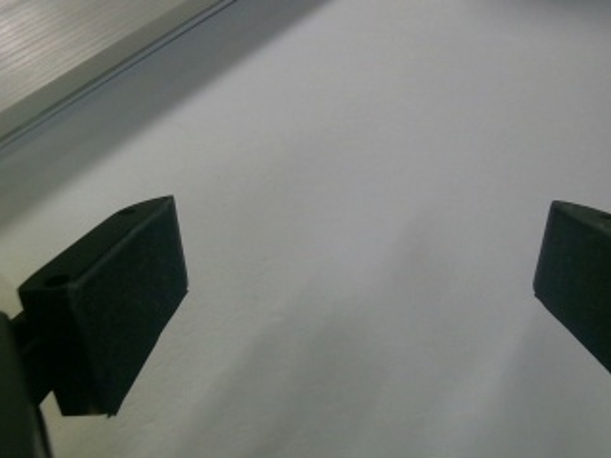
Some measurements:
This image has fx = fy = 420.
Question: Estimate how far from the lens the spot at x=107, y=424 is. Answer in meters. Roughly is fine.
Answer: Roughly 0.13 meters

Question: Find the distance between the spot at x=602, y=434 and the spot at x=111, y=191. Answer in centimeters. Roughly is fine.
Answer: Roughly 19 centimeters

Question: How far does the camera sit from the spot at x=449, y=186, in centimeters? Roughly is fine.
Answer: Roughly 17 centimeters

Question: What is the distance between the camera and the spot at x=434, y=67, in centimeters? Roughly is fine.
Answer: Roughly 20 centimeters

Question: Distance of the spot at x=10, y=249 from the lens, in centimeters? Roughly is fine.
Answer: Roughly 16 centimeters

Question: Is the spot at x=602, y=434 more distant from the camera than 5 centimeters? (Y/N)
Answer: Y

